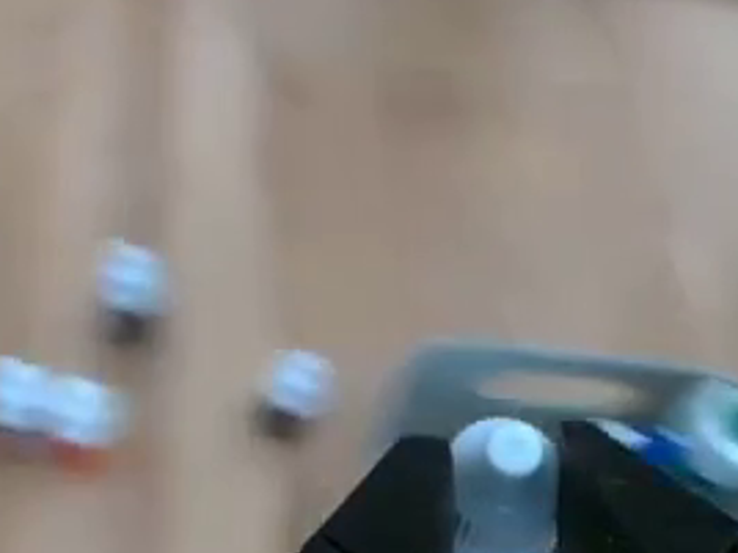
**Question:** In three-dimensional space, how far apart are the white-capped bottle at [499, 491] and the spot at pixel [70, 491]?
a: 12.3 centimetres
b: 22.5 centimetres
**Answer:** b: 22.5 centimetres

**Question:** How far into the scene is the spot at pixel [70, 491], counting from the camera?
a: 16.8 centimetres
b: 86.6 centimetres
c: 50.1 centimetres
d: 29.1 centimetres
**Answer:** d: 29.1 centimetres

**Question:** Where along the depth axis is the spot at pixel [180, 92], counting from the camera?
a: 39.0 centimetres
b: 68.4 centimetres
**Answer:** a: 39.0 centimetres

